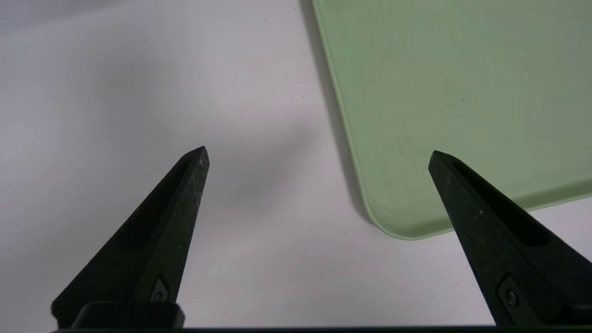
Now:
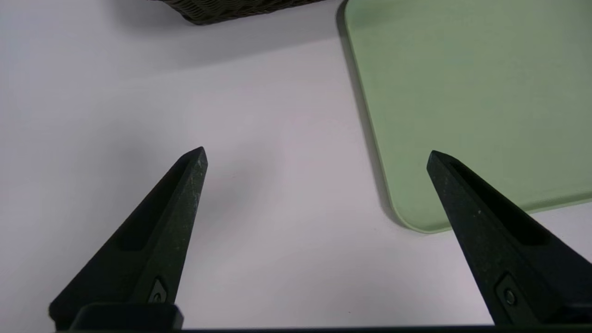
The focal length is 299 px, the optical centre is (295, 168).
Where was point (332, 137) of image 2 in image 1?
[281, 109]
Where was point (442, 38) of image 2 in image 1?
out of view
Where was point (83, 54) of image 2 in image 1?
out of view
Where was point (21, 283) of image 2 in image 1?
out of view
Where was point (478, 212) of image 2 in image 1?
on the gripper
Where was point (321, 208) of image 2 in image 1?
[271, 209]
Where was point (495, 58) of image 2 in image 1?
out of view
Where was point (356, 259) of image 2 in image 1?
[319, 270]
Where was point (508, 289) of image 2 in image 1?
on the gripper
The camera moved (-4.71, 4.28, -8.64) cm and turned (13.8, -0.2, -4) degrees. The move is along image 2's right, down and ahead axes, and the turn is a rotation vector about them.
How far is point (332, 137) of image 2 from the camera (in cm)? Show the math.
In image 1: (281, 109)
Lens distortion: small
Corrected for the turn = (281, 109) rotated by (-13.8, 0.2, 4) degrees = (284, 181)
Shift in x = 284 - 332 = -48 px
Pixels from centre = 284 - 295 = -11 px
Depth = (focal length * move right - pixels from centre * move ahead) / shift = (299 * (-4.71) - (-11) * (-8.64)) / (-48) = (-1408.29 - 95.04) / (-48) = -1503.33 / (-48) = 31.3 cm
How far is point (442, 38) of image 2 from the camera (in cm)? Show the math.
In image 1: out of view, so can't triangulate
Depth: about 32.5 cm
